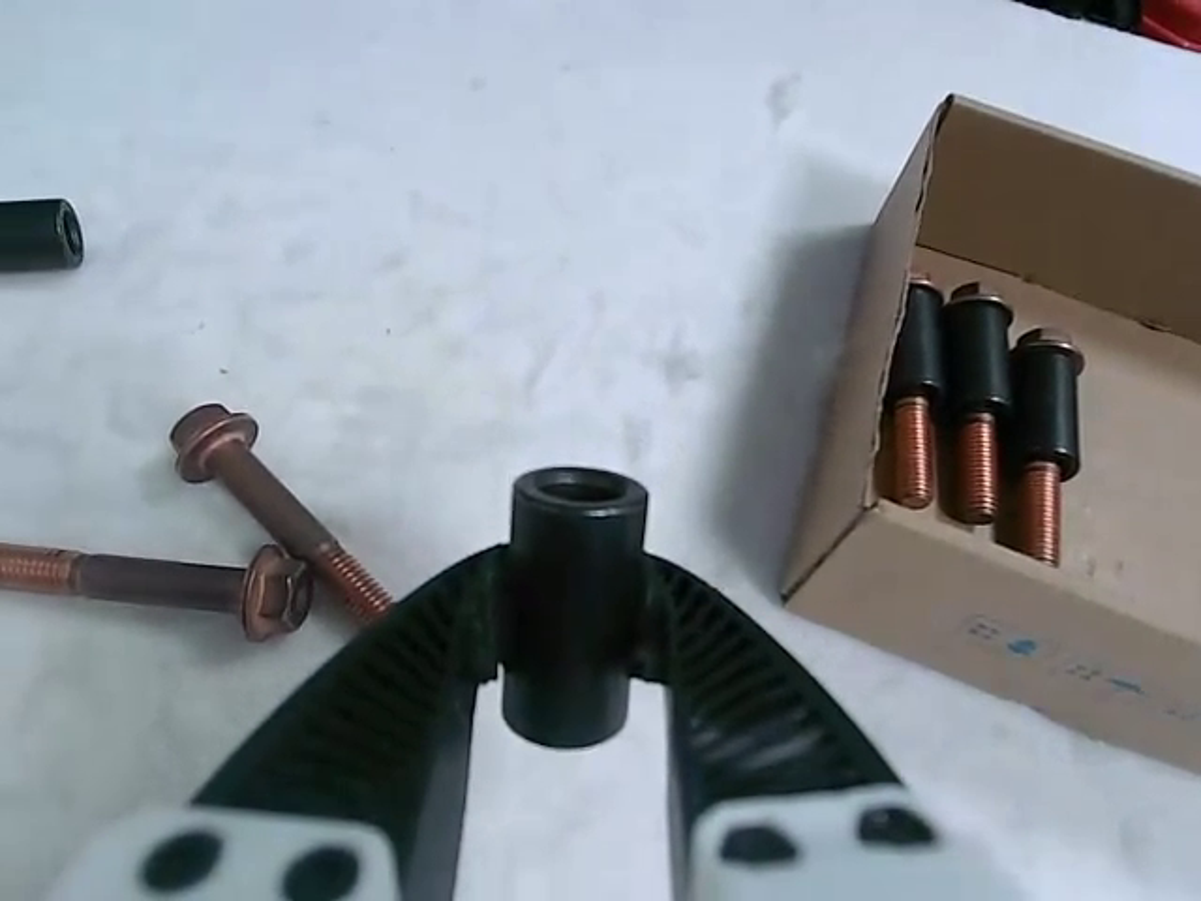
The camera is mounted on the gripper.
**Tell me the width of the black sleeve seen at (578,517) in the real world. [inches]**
0.8

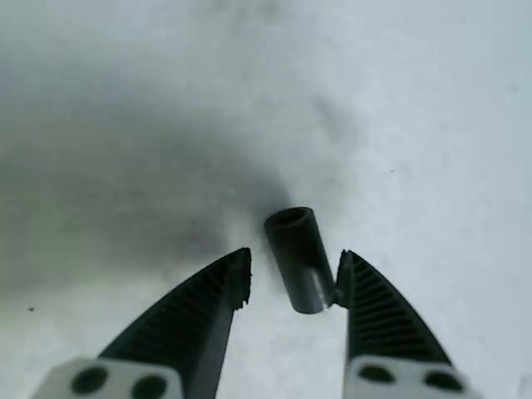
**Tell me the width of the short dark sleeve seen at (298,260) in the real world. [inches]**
0.6

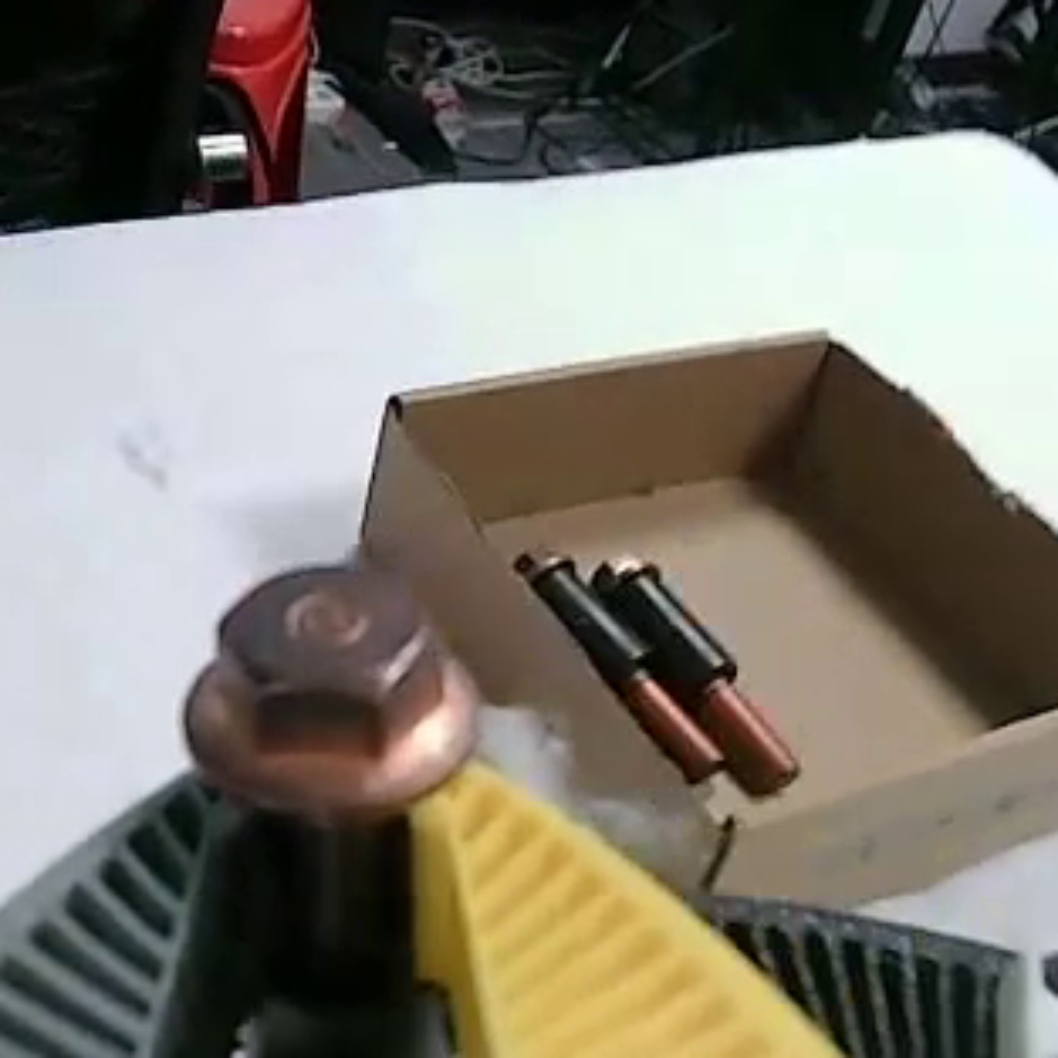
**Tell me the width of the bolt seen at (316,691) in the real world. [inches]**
0.8

